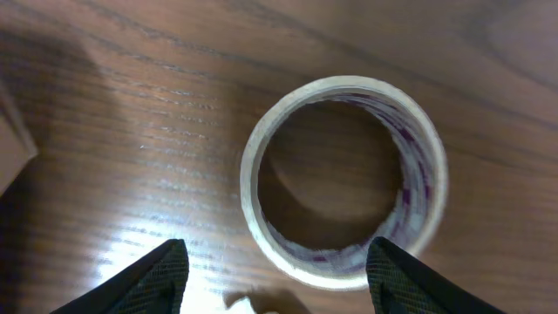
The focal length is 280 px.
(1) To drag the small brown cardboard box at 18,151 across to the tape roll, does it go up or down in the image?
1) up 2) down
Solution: 2
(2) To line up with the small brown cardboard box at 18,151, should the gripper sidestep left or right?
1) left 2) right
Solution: 1
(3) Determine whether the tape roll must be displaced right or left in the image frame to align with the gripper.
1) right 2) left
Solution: 2
